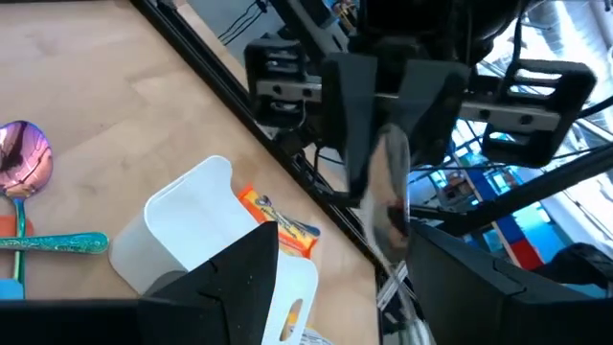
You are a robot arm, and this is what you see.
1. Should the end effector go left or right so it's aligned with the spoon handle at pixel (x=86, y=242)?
Left for the spoon handle at pixel (x=86, y=242).
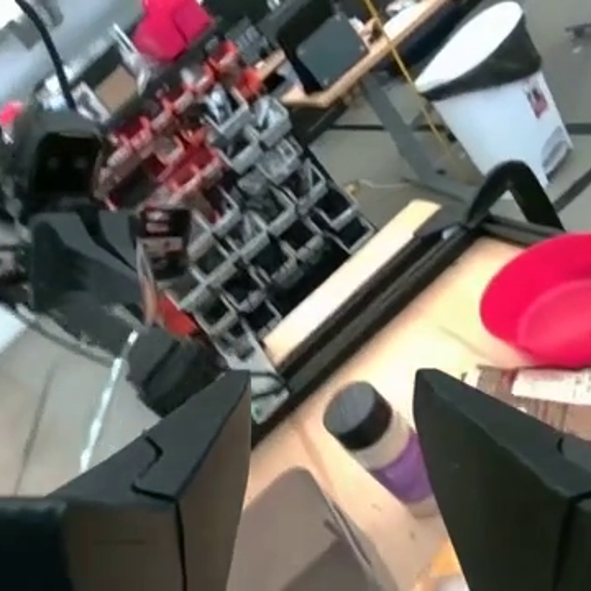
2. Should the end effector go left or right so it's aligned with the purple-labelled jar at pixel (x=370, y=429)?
Right for the purple-labelled jar at pixel (x=370, y=429).
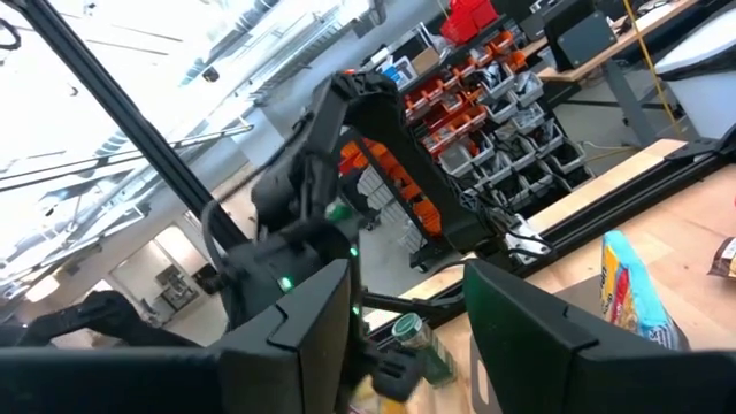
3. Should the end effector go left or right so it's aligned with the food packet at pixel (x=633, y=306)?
Right for the food packet at pixel (x=633, y=306).
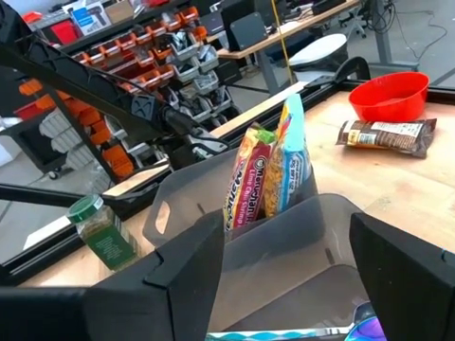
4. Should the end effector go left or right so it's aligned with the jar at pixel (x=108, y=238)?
Left for the jar at pixel (x=108, y=238).
